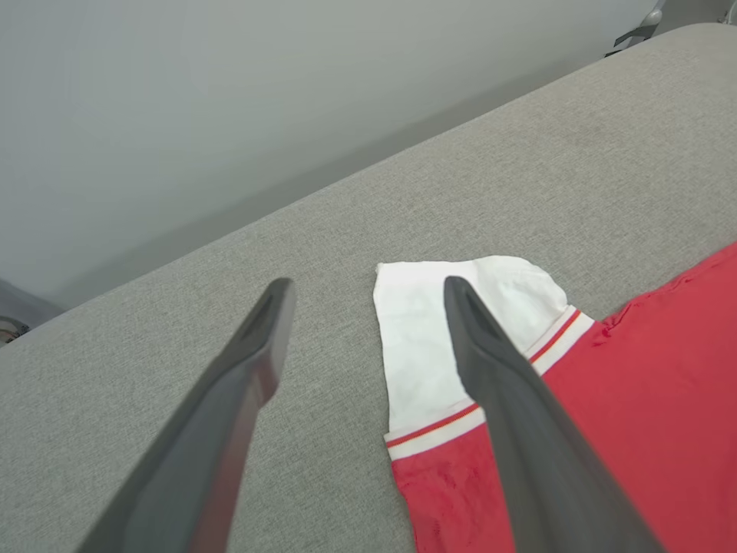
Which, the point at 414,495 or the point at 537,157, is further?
the point at 537,157

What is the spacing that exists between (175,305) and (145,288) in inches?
1.61

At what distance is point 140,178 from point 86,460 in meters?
0.339

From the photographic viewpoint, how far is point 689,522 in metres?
0.219

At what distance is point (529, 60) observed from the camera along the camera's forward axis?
1.993ft

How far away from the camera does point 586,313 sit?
0.904ft

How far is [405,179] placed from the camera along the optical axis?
1.164 ft

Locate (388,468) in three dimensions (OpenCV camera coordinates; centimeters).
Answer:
(1.2, 11.8, 23.3)

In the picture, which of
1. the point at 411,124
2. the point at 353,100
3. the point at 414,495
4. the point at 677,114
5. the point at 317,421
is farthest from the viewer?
the point at 411,124

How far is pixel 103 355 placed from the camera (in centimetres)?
27.6

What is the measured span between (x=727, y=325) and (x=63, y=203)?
658mm

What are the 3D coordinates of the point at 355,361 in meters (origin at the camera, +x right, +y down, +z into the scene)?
(-0.009, 0.059, 0.263)

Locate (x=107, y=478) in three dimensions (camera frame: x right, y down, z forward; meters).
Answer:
(-0.169, 0.131, 0.233)

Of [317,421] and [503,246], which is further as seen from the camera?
[503,246]

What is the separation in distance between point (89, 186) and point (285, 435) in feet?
1.296

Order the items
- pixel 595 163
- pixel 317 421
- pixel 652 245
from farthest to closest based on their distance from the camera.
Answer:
pixel 595 163 > pixel 652 245 > pixel 317 421

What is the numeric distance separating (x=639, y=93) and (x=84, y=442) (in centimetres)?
60.7

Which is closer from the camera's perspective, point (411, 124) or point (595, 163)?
point (595, 163)

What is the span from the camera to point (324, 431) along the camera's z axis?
243 millimetres

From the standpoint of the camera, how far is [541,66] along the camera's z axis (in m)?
0.635

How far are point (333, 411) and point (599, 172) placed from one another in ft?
1.022

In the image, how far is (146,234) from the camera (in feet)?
1.727

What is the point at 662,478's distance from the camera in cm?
22.8
